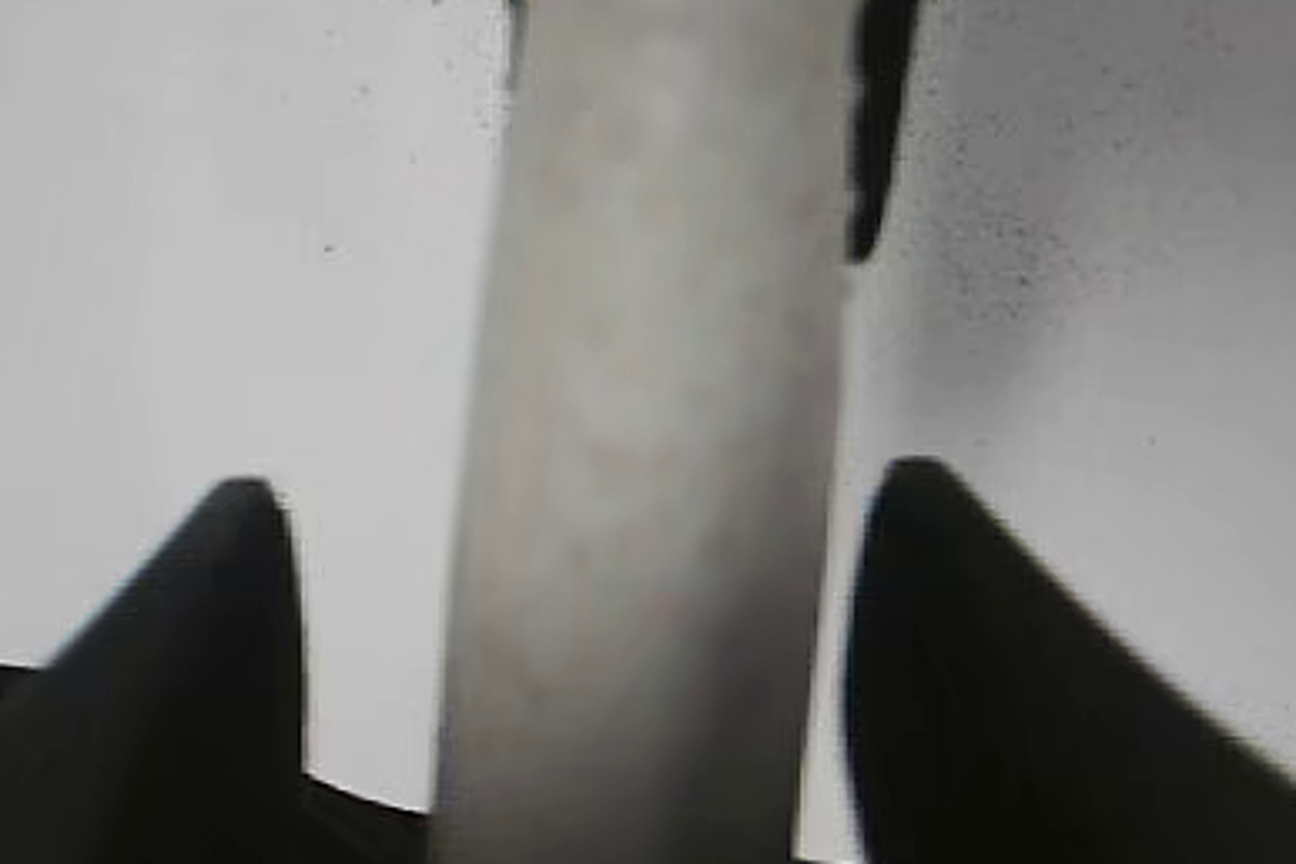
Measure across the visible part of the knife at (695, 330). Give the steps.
Physical size ≈ 1.5 cm
Edges: (488, 308), (837, 345)
Size in pixels = √((837 − 488)² + (345 − 308)²) = 351 px
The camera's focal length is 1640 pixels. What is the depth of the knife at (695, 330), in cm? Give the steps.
Depth = focal length × physical size / size in pixels = 1640 × 1.5 / 351 = 7.0 cm
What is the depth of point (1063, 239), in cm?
21.8
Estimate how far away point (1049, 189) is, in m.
0.215
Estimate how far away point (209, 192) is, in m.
0.227
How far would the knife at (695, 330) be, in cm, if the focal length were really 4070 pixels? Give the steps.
Depth = focal length × physical size / size in pixels = 4070 × 1.5 / 351 = 17.4 cm
